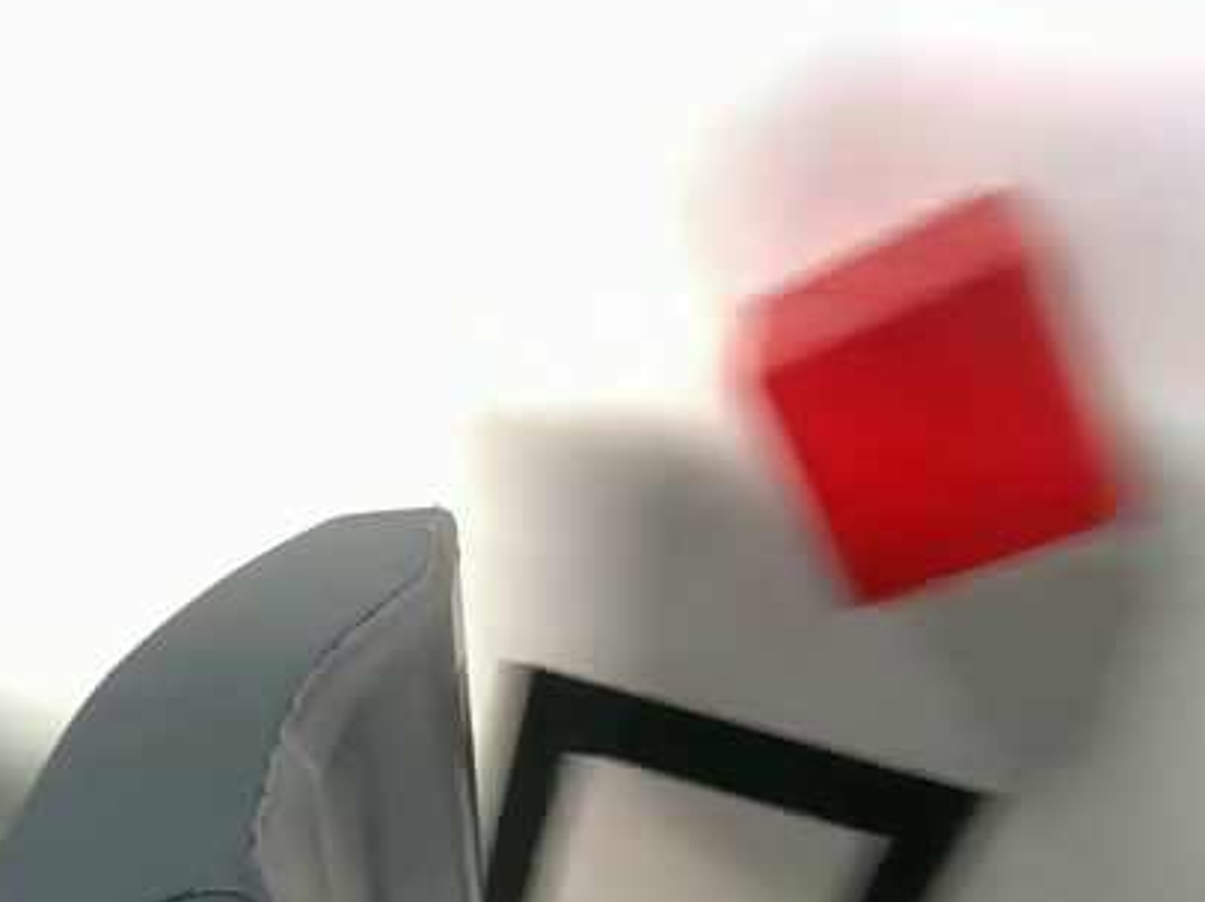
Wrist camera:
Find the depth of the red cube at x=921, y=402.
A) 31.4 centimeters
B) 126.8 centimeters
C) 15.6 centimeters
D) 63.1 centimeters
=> C
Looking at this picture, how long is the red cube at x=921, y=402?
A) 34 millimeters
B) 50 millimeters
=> B
